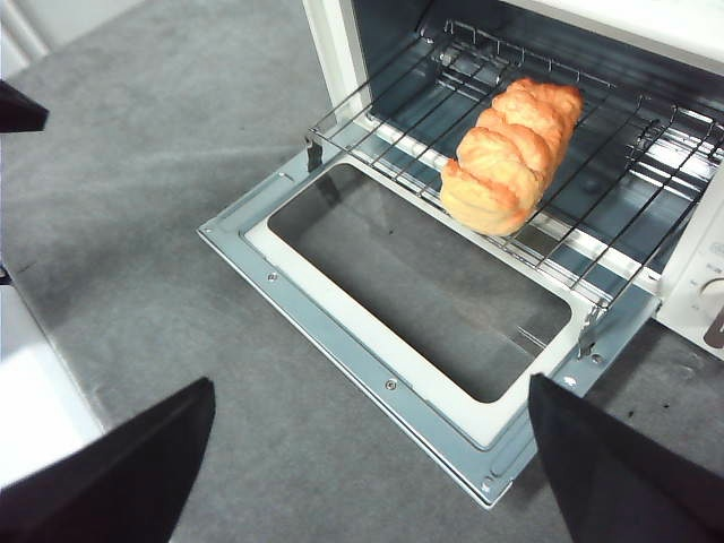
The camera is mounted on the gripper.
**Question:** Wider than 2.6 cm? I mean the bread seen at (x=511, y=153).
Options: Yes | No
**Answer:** Yes

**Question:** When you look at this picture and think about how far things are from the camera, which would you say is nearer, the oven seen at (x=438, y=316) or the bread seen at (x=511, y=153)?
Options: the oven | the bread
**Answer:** the bread

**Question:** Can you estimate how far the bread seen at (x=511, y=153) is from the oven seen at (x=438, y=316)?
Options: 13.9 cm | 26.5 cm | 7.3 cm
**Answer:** 13.9 cm

